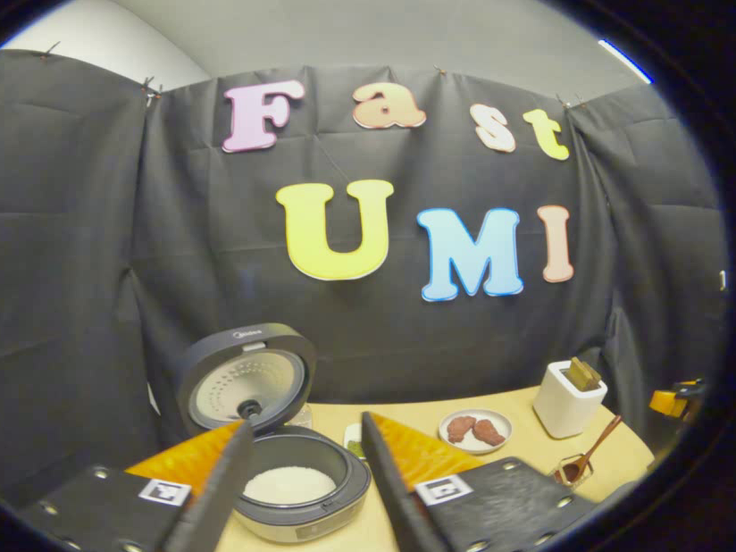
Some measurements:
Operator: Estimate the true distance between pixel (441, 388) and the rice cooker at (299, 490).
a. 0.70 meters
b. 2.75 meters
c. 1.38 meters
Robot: a
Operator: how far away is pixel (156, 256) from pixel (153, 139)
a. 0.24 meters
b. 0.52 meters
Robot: b
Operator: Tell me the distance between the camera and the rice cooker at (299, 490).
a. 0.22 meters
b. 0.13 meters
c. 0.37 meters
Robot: c
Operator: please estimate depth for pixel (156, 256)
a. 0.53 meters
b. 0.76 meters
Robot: b
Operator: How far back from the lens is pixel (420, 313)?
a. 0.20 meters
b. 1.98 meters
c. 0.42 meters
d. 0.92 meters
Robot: d
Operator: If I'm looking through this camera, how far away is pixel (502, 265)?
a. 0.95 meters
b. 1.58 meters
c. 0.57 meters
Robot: a
